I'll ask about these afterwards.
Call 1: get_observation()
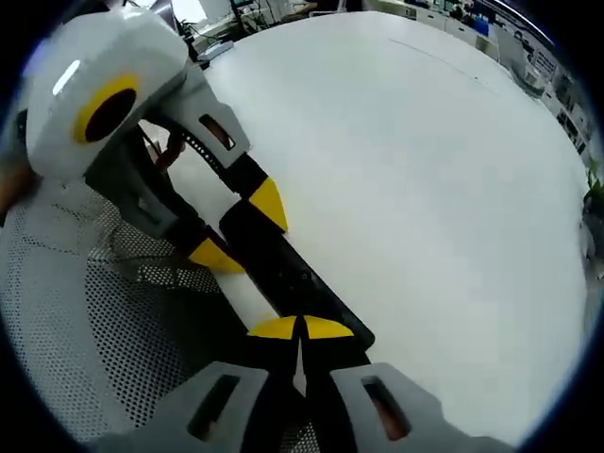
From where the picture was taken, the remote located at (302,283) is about 14 cm away.
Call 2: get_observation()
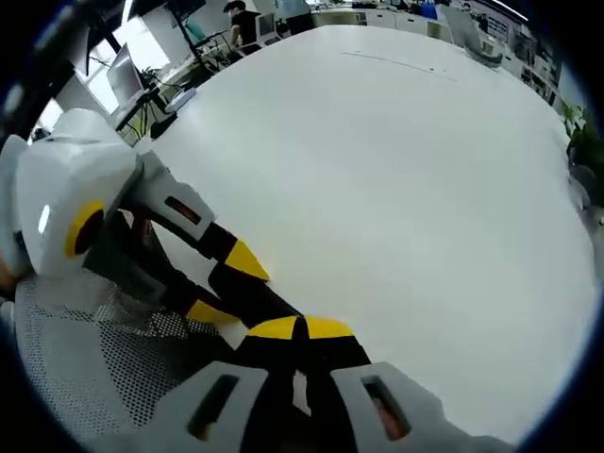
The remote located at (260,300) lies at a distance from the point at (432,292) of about 14 cm.
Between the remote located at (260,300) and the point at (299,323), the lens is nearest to the point at (299,323).
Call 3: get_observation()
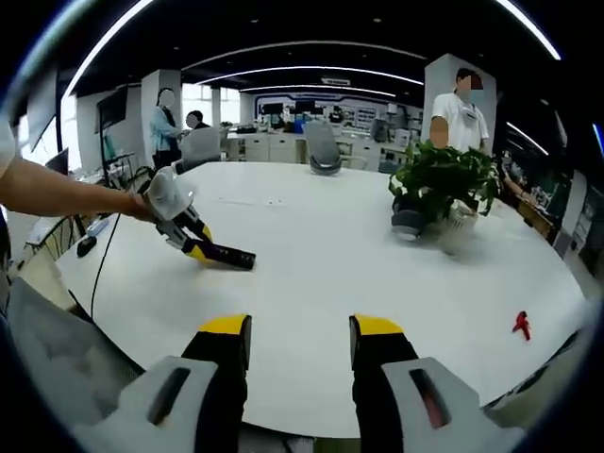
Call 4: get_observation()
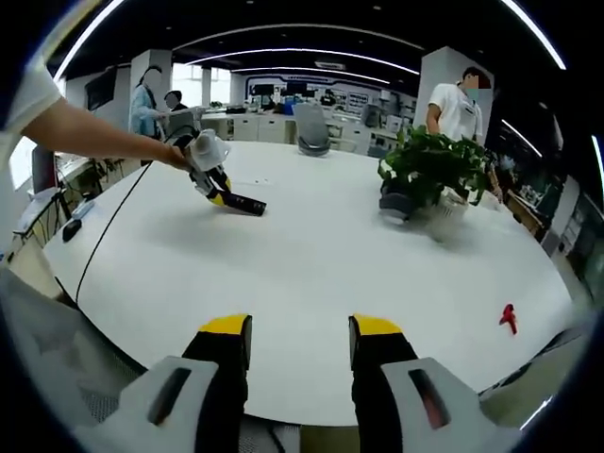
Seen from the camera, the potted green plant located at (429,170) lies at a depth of 46 cm.
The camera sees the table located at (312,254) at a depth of 39 cm.
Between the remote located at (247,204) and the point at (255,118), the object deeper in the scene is the point at (255,118).
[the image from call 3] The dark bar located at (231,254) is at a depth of 38 cm.
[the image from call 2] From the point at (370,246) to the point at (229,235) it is 11 cm.
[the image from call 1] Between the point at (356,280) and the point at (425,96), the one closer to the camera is the point at (356,280).
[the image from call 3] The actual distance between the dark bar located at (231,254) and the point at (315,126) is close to 154 cm.
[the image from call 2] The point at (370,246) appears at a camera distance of 16 cm.
